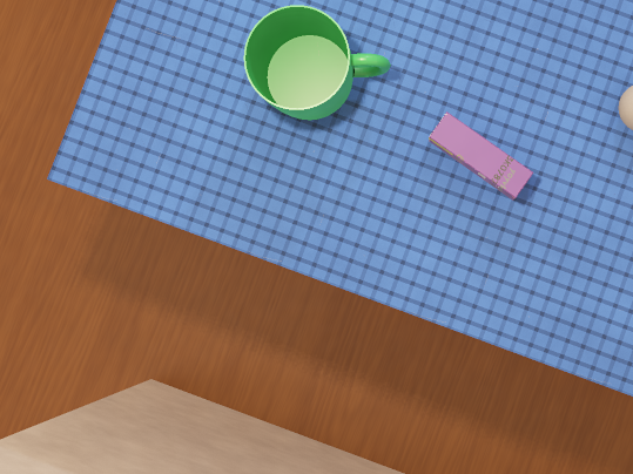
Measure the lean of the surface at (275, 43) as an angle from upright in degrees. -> 5
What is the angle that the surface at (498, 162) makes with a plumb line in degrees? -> 90
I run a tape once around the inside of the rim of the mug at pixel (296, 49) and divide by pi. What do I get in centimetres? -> 8
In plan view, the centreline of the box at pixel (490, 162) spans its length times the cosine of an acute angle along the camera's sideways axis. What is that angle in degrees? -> 36
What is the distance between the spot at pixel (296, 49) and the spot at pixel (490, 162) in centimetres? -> 20
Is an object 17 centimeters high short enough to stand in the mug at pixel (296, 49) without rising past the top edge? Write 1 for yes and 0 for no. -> 0
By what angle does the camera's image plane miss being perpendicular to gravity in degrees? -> 6
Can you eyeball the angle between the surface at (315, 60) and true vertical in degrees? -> 90
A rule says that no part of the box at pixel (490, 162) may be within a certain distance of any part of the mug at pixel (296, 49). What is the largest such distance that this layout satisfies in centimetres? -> 6
